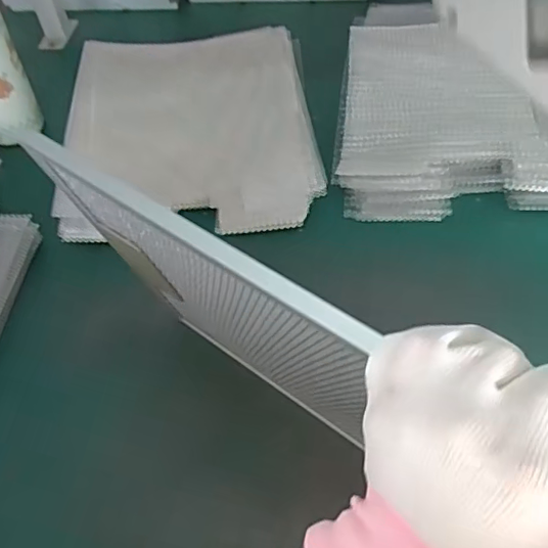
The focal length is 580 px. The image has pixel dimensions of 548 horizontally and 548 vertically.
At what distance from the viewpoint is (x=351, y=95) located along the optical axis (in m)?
0.675

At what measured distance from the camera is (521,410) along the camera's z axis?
0.183 m

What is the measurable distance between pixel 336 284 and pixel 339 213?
0.333ft

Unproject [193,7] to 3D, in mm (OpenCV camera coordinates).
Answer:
(-129, -429, 941)

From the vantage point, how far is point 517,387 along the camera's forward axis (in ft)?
0.628

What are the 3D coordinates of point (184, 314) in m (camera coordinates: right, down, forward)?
(-0.081, 0.036, 0.527)

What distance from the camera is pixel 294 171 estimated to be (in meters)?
0.641

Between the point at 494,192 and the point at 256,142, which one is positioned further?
the point at 256,142

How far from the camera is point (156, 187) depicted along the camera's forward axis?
63.0 centimetres

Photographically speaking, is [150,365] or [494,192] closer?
[150,365]

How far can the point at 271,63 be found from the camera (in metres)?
0.761

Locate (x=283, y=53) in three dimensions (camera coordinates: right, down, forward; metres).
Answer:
(0.013, -0.292, 0.774)

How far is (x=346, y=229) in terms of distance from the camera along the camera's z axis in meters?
0.600

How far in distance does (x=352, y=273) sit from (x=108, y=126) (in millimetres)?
361

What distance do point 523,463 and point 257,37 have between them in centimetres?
75.0

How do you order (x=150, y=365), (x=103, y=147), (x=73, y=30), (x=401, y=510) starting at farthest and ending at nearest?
(x=73, y=30) → (x=103, y=147) → (x=150, y=365) → (x=401, y=510)

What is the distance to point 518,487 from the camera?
172 mm

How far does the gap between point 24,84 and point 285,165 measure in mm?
326

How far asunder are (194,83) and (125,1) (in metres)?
0.309

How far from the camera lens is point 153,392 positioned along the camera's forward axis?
21.23 inches

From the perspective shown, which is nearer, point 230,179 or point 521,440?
point 521,440

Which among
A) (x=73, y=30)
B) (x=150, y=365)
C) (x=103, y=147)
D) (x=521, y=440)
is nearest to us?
(x=521, y=440)

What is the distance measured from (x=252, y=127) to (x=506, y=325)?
36.2 centimetres
